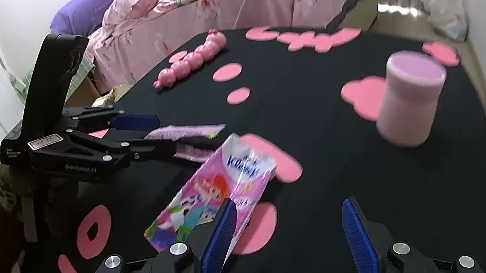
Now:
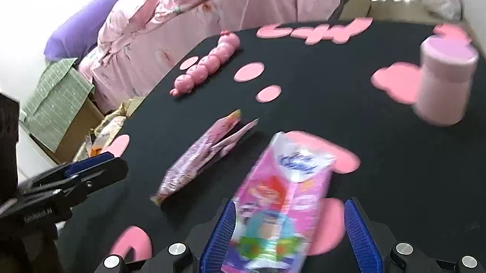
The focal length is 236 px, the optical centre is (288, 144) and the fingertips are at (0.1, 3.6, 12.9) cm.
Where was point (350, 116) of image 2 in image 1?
[308, 126]
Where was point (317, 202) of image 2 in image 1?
[250, 204]
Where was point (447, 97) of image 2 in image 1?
[408, 117]
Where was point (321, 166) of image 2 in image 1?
[263, 171]
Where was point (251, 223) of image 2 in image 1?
[190, 215]
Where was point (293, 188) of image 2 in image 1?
[234, 188]
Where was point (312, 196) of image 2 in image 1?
[248, 198]
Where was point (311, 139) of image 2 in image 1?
[263, 144]
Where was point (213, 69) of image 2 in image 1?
[196, 66]
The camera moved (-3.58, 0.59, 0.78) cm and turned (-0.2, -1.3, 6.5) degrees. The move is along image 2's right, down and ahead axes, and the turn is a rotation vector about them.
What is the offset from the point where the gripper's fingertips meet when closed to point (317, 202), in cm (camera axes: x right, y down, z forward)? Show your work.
Match in image 1: (250, 204)
Lens distortion: small
Corrected for the turn = (250, 204) rotated by (0.2, 1.3, -6.5) degrees = (262, 207)
Shift in x = 262 - 317 = -55 px
Pixels from centre = 262 - 288 = -26 px
Depth = (focal length × move right - pixels from centre × move ahead) / shift = (236 × (-3.58) - (-26) × 0.78) / (-55) = (-844.88 - (-20.28)) / (-55) = -824.6 / (-55) = 15.0 cm
Right of the camera = (x - centre x) × depth / focal length = (317 - 288) × 15.0 / 236 = 1.8 cm
Down from the camera = (y - centre y) × depth / focal length = (202 - 144) × 15.0 / 236 = 3.7 cm
From the fingertips = (right, down, depth) - fingertips = (1.8, 3.7, 15.0) - (0.1, 3.6, 12.9) = (1.7, 0.1, 2.1) cm
Would closing now pinch that exact spot? no
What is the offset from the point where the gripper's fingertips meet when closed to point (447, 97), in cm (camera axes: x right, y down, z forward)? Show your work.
Match in image 1: (408, 117)
Lens distortion: too large to triangulate
Depth ≈ 16.0 cm
Right of the camera ≈ 13.1 cm
Down from the camera ≈ -3.9 cm
From the fingertips = (right, down, depth) - fingertips = (13.1, -3.9, 16.0) - (0.1, 3.6, 12.9) = (13.0, -7.5, 3.1) cm
Would closing now pinch that exact spot? no
